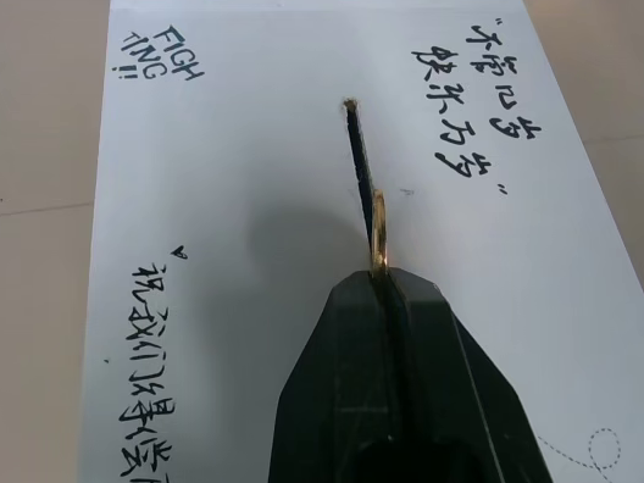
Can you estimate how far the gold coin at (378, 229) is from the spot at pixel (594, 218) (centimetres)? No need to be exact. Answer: Around 6cm
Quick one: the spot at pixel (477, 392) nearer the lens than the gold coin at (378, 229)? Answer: Yes
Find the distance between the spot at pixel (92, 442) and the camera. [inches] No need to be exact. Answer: Around 4in
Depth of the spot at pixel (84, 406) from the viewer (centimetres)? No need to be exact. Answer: Around 9cm
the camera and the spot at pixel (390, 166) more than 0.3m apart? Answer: No
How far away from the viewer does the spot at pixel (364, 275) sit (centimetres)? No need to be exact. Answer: Around 10cm
